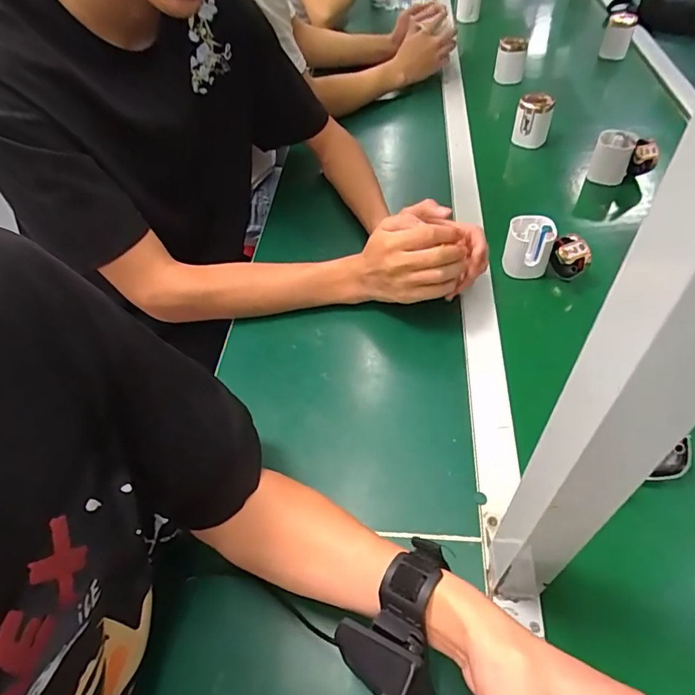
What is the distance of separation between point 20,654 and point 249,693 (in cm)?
24.3

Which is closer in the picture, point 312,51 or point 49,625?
point 49,625

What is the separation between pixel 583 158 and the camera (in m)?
0.808

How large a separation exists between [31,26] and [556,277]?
676 millimetres

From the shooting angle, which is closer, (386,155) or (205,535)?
(205,535)

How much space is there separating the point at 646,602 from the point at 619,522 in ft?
0.227

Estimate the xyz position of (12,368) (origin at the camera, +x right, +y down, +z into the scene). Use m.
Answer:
(-0.149, 0.010, 0.217)

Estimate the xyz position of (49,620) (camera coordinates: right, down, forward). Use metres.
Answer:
(-0.146, 0.134, 0.236)

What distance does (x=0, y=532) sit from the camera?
21.2cm

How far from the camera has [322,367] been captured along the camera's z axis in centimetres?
58.9

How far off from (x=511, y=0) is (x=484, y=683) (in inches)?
93.54

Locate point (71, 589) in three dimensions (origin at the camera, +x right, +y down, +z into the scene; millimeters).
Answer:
(-143, 126, 250)

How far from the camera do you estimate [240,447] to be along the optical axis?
418 millimetres

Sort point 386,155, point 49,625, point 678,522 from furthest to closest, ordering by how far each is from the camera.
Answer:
point 386,155, point 678,522, point 49,625

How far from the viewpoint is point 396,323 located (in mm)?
629

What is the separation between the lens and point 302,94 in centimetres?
79.8

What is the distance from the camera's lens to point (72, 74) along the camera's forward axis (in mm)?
555

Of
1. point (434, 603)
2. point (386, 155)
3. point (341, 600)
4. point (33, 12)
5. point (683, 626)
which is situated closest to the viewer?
point (434, 603)

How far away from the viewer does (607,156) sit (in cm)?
77.5

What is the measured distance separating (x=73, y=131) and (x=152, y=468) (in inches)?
16.71

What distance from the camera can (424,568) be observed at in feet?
1.036

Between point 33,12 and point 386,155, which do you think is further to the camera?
point 386,155

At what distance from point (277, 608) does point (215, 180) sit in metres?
0.541
